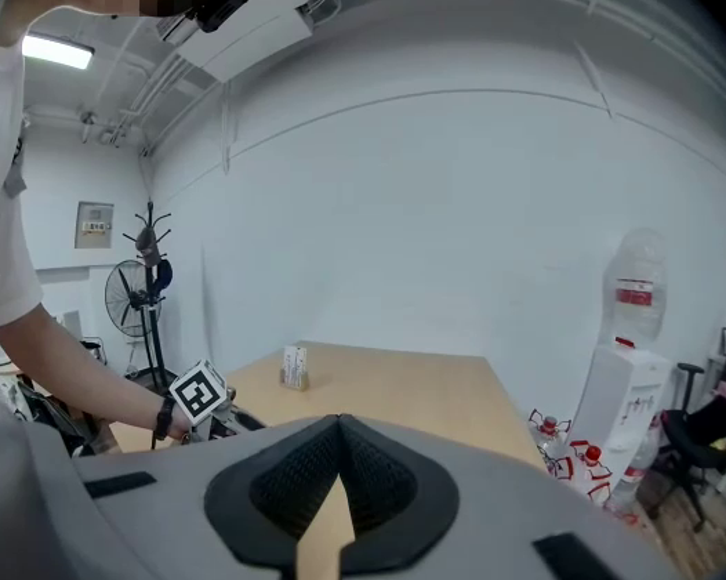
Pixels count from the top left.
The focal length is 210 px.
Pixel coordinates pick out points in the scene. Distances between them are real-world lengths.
Any idea how far the point at (340, 199) is from the point at (351, 211)?
10.1 centimetres

Estimate how far from the lens the point at (362, 406) is.
53.5 centimetres

Could you estimate how far the point at (250, 325) is from the camera?
133.3 centimetres

Need the farther of the point at (340, 199) and the point at (505, 272) from the camera.
the point at (340, 199)

Which is nearer to us in this shot, the point at (211, 289) or the point at (351, 211)?
the point at (351, 211)

How far is the point at (302, 134) from me, looking through this camera?
115.1 centimetres

how far is it the point at (505, 272) to the point at (211, 289)
197.3 centimetres

How much distance lies between the point at (250, 325) and the point at (302, 134), point to point?
133.0 centimetres

